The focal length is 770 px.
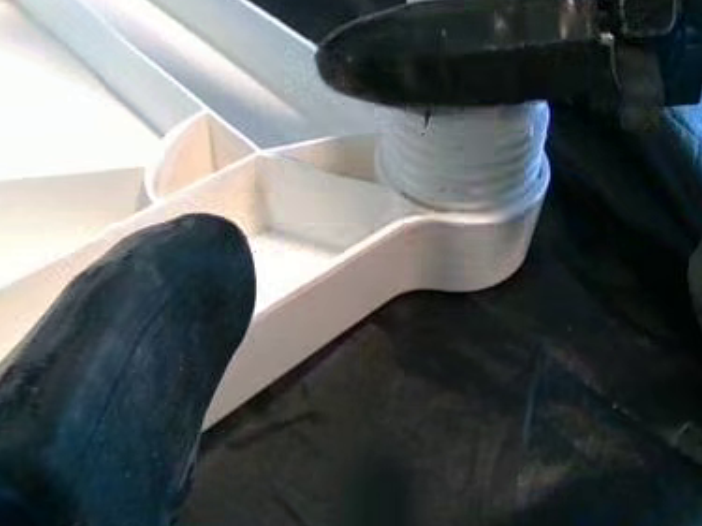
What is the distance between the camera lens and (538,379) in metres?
0.226

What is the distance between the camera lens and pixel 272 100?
28.8 centimetres

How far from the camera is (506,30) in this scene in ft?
0.538

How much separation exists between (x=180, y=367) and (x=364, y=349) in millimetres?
155

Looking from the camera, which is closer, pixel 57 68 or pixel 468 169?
pixel 468 169

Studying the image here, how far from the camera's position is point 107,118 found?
0.936ft

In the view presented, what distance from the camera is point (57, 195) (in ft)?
0.793

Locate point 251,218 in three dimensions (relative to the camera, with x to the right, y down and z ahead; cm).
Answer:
(-3.1, -1.5, 24.2)

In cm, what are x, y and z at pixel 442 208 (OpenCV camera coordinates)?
(2.8, -1.7, 22.7)

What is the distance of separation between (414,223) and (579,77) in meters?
0.073

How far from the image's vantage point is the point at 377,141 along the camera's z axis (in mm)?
238

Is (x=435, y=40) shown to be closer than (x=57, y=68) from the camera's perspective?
Yes

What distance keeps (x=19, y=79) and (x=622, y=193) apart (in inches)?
9.39

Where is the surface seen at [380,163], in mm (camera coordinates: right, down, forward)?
(10, -31, 235)

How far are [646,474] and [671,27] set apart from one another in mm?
121

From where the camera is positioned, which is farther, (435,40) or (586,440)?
(586,440)

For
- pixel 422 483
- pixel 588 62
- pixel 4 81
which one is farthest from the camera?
pixel 4 81

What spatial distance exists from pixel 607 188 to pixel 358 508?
0.471 ft

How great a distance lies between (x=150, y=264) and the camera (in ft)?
0.273

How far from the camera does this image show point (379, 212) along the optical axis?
23.4cm

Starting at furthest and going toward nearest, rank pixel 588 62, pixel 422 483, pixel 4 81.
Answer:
pixel 4 81 → pixel 422 483 → pixel 588 62

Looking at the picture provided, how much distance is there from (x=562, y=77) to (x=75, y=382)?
0.135 meters

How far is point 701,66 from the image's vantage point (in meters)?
0.165
